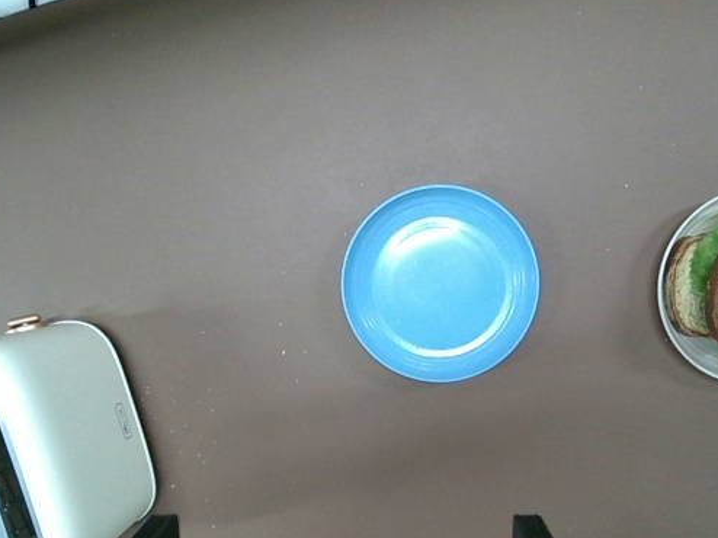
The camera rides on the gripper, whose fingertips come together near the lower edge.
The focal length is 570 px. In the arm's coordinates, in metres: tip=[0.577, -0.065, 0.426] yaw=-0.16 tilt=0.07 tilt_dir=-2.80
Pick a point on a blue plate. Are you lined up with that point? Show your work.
Blue plate: pixel (439, 276)
Going straight down, the gripper lands at: (400, 322)
Gap right in the image ~ 0.040 m
Gap up in the image ~ 0.047 m
Image right, in the arm's axes = (cos(yaw), sin(yaw)) = (cos(-0.16), sin(-0.16)) = (0.987, -0.159)
Image up, in the arm's axes = (-sin(yaw), cos(yaw)) = (0.159, 0.987)
Move = gap right * image right + gap up * image up = 0.040 * (0.987, -0.159) + 0.047 * (0.159, 0.987) = (0.047, 0.040) m
Goal = tip + move = (0.577, -0.065) + (0.047, 0.040) = (0.624, -0.025) m
Distance to move = sqrt(0.047**2 + 0.040**2) = 0.062 m
Lined up (within 0.02 m)? 0.062 >= 0.02, so no
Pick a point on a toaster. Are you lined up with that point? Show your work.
Toaster: pixel (35, 474)
Going straight down, the gripper lands at: (400, 322)
Gap right in the image ~ -0.297 m
Gap up in the image ~ -0.101 m
Image right, in the arm's axes = (cos(yaw), sin(yaw)) = (cos(-0.16), sin(-0.16)) = (0.987, -0.159)
Image up, in the arm's axes = (-sin(yaw), cos(yaw)) = (0.159, 0.987)
Move = gap right * image right + gap up * image up = -0.297 * (0.987, -0.159) + (-0.101) * (0.159, 0.987) = (-0.309, -0.052) m
Goal = tip + move = (0.577, -0.065) + (-0.309, -0.052) = (0.268, -0.117) m
Distance to move = sqrt((-0.309)**2 + (-0.052)**2) = 0.313 m
Lined up (within 0.02 m)? 0.313 >= 0.02, so no
